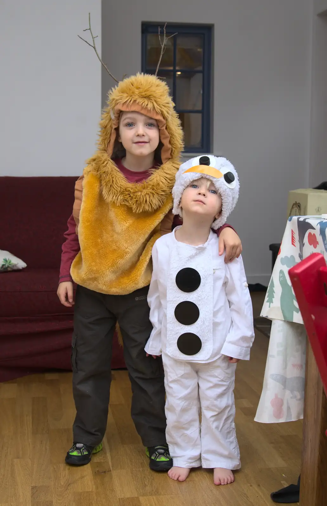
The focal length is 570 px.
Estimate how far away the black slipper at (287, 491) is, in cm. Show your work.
Edge pixels: (270, 497), (300, 478)
Real size across the line of sight ~ 9.5 cm
Apparent size = sqrt((300 - 270)**2 + (497 - 478)**2) = 36 px
Distance from the camera = focal length * real size / apparent size = 570 * 9.5 / 36 = 150.4 cm
